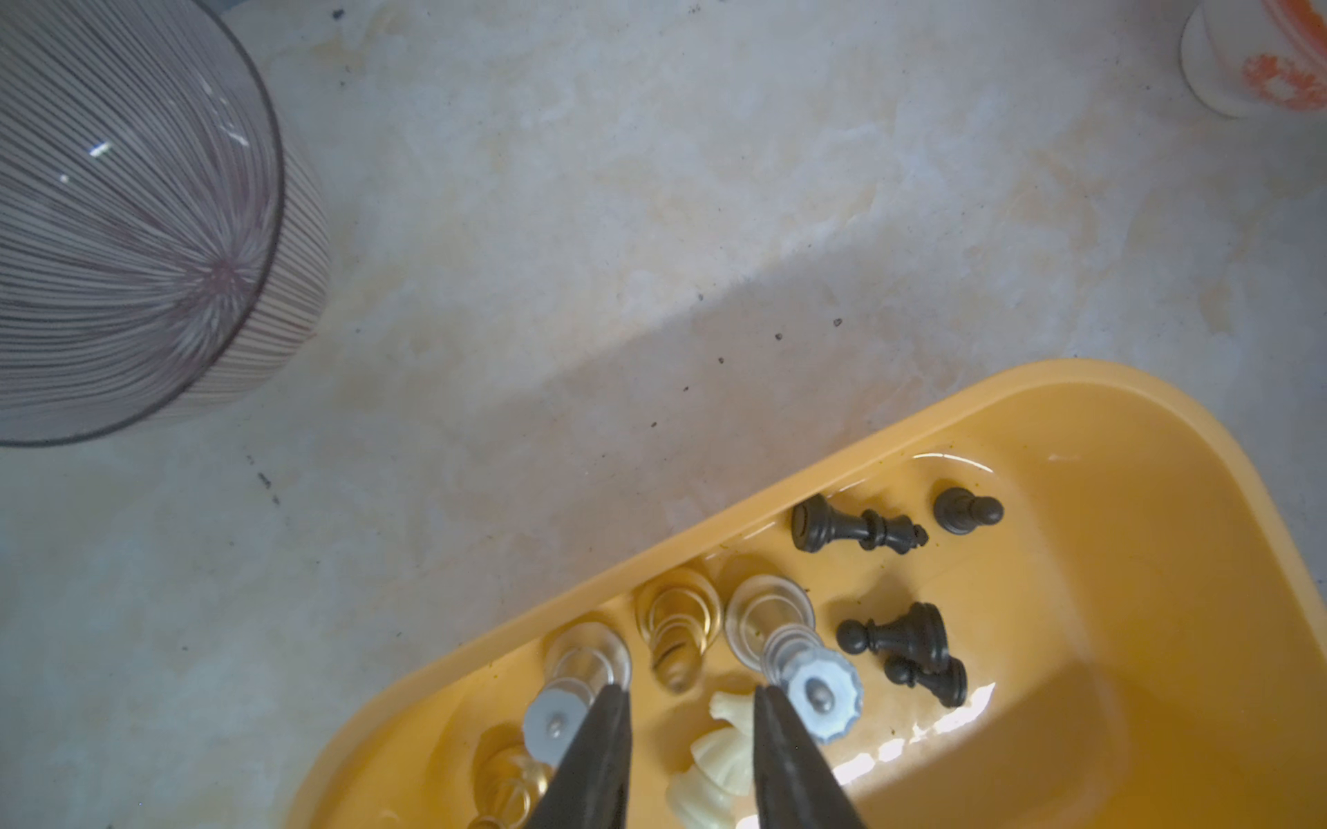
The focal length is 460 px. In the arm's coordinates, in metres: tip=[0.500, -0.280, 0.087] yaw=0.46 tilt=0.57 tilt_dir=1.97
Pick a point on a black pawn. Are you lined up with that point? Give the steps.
Black pawn: at (947, 683)
Going straight down, the gripper lands at: (669, 624)
Gap right in the image ≈ 0.091 m
Gap up in the image ≈ -0.021 m
Image right, in the arm's axes = (cos(yaw), sin(yaw)) = (cos(0.46), sin(0.46)) = (0.896, 0.444)
Image up, in the arm's axes = (-sin(yaw), cos(yaw)) = (-0.444, 0.896)
Move = gap right × image right + gap up × image up = 0.091 × (0.896, 0.444) + (-0.021) × (-0.444, 0.896) = (0.091, 0.022) m
Goal = tip + move = (0.500, -0.280) + (0.091, 0.022) = (0.591, -0.258) m
Distance to move = √(0.091² + 0.022²) = 0.094 m
Lined up (within 0.02 m)? 0.094 ≥ 0.02, so no
